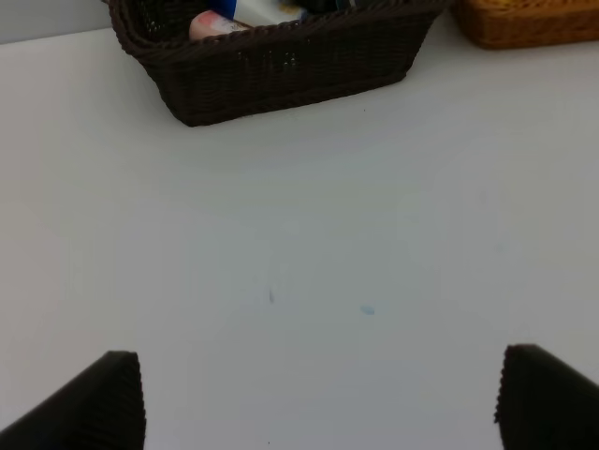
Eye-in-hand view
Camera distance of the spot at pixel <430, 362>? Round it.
Around 40 cm

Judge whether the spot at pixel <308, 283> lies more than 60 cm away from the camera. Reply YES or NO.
NO

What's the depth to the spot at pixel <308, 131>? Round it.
Around 53 cm

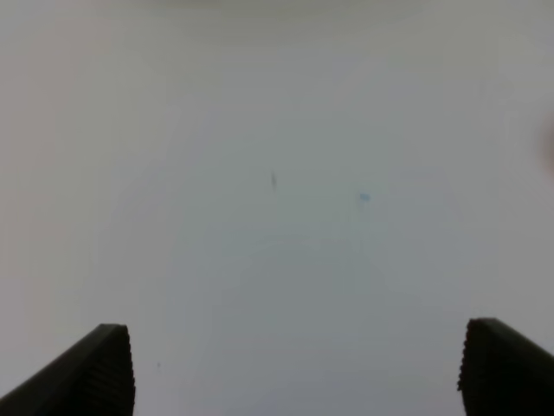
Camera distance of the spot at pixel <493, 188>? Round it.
Around 43 cm

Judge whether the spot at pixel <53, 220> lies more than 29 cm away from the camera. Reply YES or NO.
YES

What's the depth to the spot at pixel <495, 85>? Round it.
Around 47 cm

